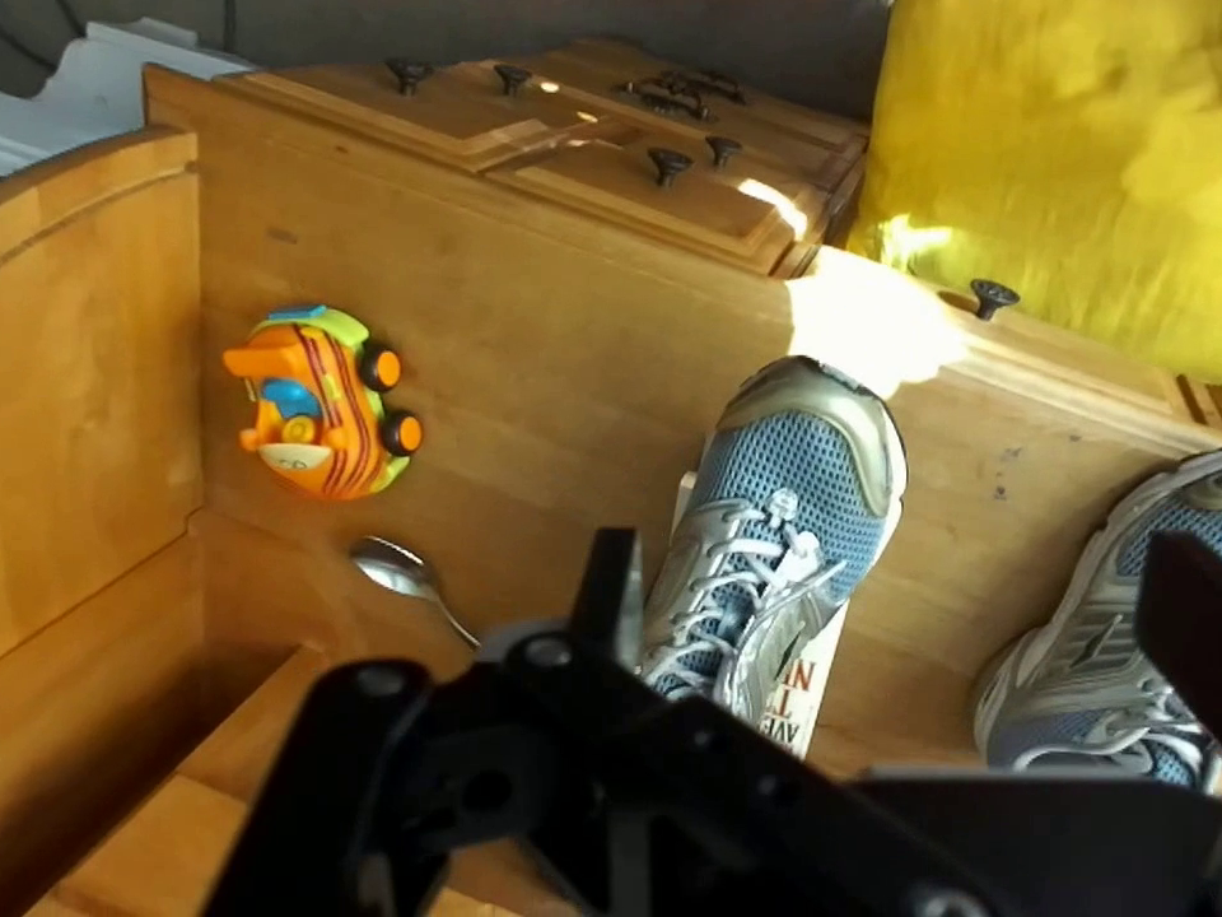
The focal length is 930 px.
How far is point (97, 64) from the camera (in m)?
1.270
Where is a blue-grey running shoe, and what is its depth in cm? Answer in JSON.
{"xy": [780, 510], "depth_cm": 43.6}
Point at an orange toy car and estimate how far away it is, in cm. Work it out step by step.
Position in the image: (329, 408)
Edge pixels: (304, 307), (344, 499)
Span in pixels = sqrt((344 - 304)^2 + (499 - 307)^2) = 196 px
Real span ≈ 11.6 cm
Distance from the camera = focal length * real span / span in pixels = 930 * 11.6 / 196 = 55.0 cm
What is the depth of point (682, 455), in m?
0.556
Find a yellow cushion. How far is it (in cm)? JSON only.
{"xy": [1162, 191], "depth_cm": 62.0}
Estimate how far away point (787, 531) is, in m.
0.437
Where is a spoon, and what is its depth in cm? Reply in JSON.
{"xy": [395, 566], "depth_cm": 63.2}
